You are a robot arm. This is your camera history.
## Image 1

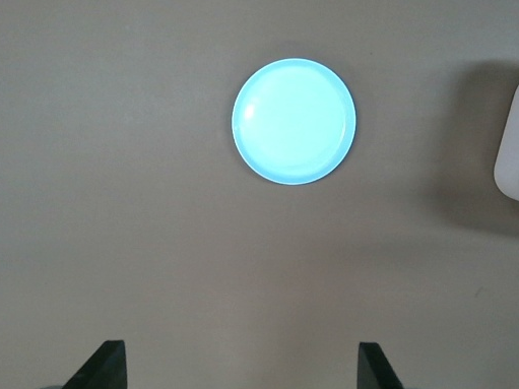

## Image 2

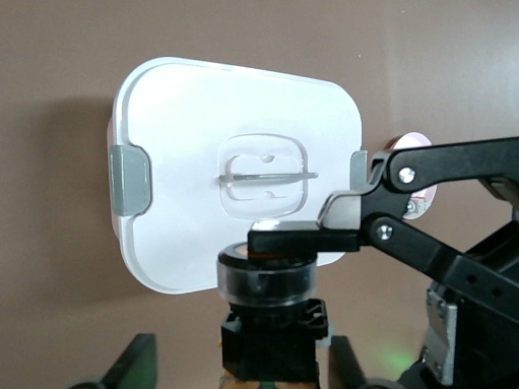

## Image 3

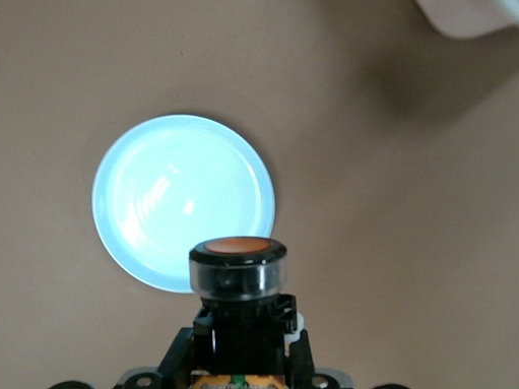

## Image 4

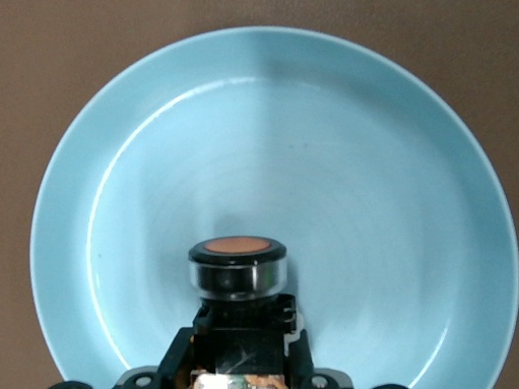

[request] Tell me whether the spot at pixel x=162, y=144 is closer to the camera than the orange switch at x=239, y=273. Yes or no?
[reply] No.
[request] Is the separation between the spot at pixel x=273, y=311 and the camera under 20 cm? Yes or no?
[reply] Yes.
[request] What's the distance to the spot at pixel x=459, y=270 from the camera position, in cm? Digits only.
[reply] 14.4
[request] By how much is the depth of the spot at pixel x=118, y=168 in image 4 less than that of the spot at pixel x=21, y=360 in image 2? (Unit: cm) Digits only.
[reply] 28.9
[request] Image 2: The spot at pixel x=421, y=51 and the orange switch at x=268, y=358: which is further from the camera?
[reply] spot at pixel x=421, y=51
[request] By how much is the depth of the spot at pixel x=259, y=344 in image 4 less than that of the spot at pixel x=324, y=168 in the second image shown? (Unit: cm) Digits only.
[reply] 36.9
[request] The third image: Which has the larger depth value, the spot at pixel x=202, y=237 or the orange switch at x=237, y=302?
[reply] spot at pixel x=202, y=237
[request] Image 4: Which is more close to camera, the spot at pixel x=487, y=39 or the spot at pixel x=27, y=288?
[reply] spot at pixel x=487, y=39
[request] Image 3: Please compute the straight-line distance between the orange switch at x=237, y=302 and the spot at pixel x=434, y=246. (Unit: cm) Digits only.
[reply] 38.4
